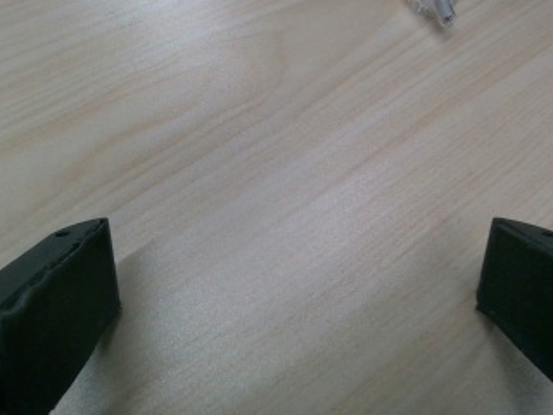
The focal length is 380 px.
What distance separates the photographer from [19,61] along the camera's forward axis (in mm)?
135

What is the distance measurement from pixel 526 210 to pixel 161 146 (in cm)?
11.4

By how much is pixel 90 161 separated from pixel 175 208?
0.109 ft

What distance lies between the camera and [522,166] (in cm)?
12.1

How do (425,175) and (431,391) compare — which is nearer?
(431,391)

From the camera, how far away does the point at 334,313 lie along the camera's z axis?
98 mm

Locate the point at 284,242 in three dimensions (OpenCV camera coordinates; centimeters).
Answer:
(0.2, 1.0, 10.7)

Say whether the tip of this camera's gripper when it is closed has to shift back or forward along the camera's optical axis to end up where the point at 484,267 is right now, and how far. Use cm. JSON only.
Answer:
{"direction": "back", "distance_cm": 2.5}

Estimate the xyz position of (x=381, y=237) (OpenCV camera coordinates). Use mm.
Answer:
(30, 9, 109)

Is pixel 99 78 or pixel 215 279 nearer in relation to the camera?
pixel 215 279

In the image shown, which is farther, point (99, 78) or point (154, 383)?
point (99, 78)

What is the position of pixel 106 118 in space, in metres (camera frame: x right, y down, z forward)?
(-0.058, -0.030, 0.124)

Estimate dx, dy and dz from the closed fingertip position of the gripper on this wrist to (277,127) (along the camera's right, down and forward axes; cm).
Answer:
(-0.4, -3.4, 1.1)

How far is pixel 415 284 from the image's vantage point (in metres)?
0.103

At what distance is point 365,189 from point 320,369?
5.3cm

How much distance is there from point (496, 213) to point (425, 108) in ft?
0.139

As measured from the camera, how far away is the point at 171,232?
0.107 metres

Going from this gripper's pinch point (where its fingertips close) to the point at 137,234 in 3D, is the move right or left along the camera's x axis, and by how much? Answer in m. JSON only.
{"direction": "left", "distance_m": 0.044}

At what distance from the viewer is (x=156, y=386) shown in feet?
0.292

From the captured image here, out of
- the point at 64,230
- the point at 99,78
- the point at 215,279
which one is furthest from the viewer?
the point at 99,78

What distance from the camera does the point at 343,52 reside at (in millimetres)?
142

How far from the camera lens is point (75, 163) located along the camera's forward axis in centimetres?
11.6

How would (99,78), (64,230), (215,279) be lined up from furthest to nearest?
1. (99,78)
2. (215,279)
3. (64,230)

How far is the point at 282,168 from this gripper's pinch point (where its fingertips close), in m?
0.020

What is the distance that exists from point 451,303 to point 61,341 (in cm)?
9.2

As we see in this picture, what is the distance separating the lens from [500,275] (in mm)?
79

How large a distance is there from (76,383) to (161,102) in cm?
8.8
